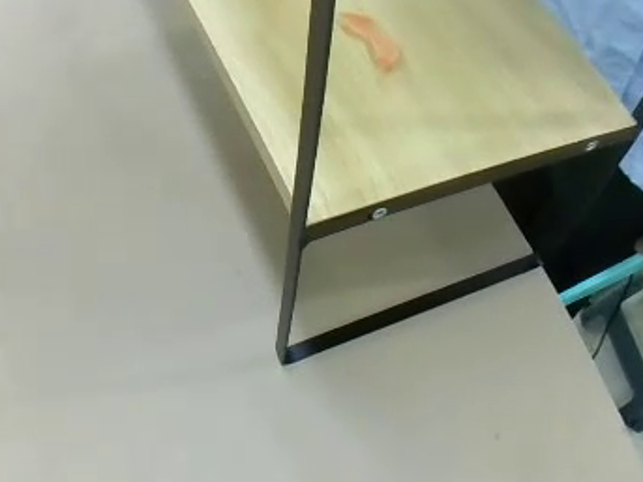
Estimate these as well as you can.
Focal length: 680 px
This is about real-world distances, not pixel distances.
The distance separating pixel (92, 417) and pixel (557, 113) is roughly 32 cm.
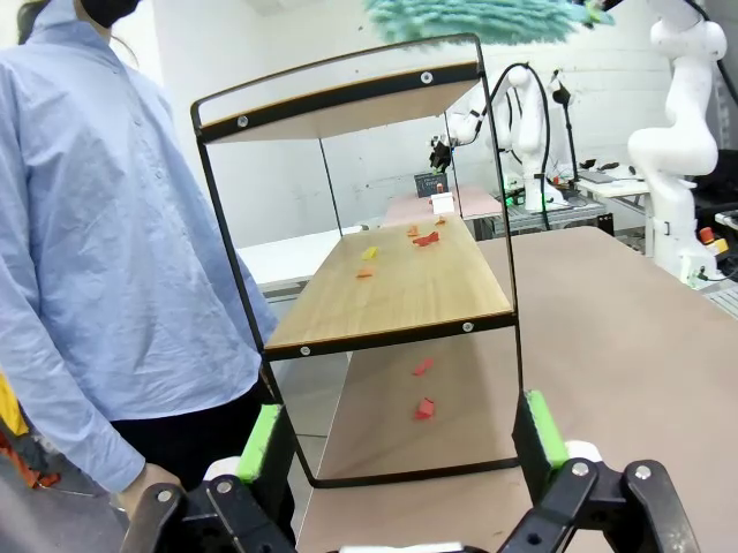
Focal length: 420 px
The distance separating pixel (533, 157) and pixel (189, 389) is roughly 185 cm.
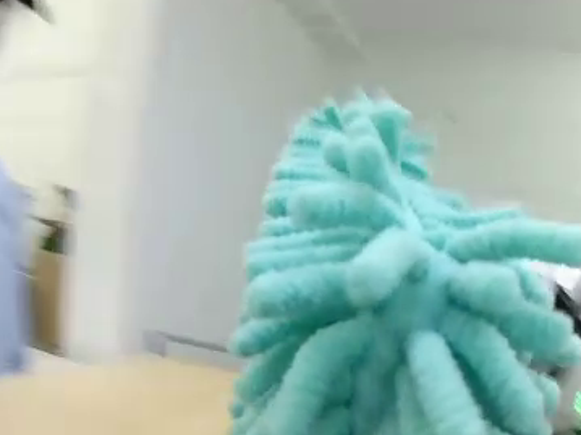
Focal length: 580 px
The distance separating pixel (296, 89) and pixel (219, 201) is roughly 97 cm.
